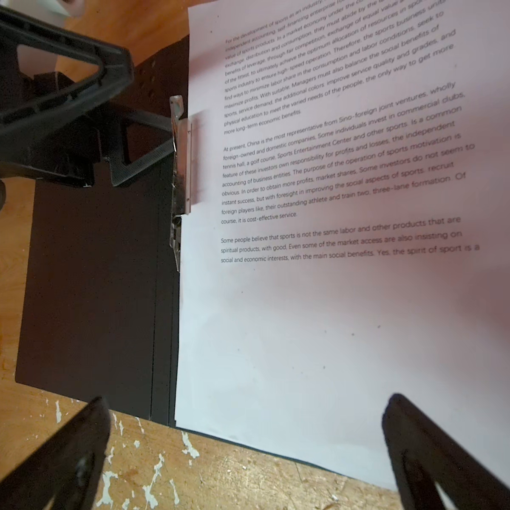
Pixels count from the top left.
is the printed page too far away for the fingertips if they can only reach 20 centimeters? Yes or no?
no
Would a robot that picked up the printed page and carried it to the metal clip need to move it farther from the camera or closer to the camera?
farther
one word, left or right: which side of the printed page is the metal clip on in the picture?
left
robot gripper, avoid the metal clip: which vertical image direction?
down
